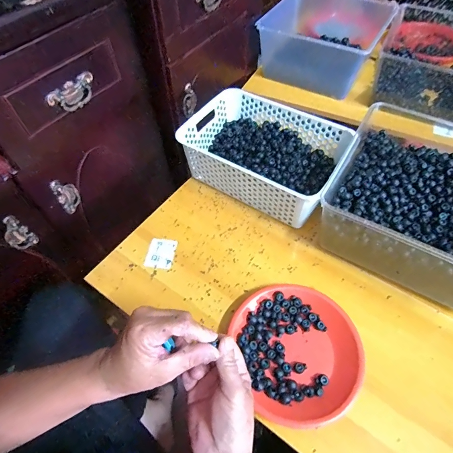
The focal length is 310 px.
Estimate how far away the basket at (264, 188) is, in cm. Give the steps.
Endpoints: (178, 128), (320, 199)
True span ≈ 32.9 cm
Apparent span = √((320 − 178)² + (199 − 128)²) = 159 px
Distance from the camera = focal length × true span / apparent span = 310 × 32.9 / 159 = 64.1 cm
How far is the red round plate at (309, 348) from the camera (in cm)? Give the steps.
Endpoints: (295, 285), (295, 429)
True span ≈ 21.6 cm
Apparent span = 429 − 285 = 144 px
Distance from the camera = focal length × true span / apparent span = 310 × 21.6 / 144 = 46.5 cm
